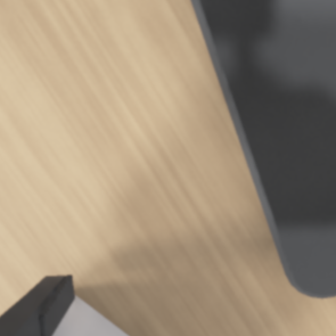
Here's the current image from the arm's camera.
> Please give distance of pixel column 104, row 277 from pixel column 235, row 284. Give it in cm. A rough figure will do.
Roughly 4 centimeters.
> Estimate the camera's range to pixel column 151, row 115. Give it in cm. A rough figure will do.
Approximately 14 centimeters.
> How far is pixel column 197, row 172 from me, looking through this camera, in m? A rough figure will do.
0.14 meters.
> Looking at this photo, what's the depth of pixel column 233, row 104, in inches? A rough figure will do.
Roughly 5 inches.
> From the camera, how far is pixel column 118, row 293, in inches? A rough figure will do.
It's 6 inches away.
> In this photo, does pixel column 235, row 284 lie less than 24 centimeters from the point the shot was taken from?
Yes.
